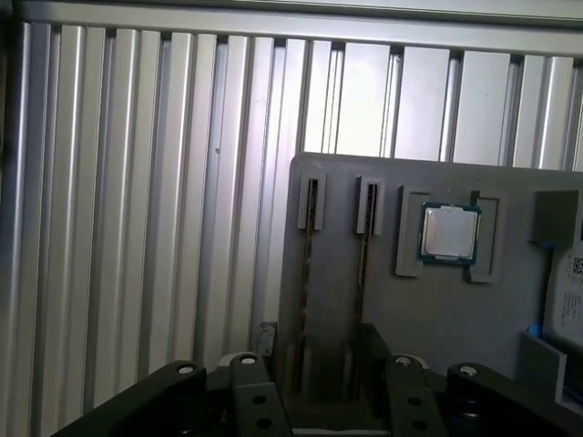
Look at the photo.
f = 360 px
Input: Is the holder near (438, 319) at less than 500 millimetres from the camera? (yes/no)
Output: yes
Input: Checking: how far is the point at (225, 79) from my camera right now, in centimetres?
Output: 24.6
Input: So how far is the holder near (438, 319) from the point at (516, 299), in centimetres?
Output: 5.1
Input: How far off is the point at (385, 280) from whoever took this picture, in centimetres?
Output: 23.7
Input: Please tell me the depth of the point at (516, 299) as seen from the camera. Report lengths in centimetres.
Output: 23.2
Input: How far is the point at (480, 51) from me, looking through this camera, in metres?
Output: 0.235
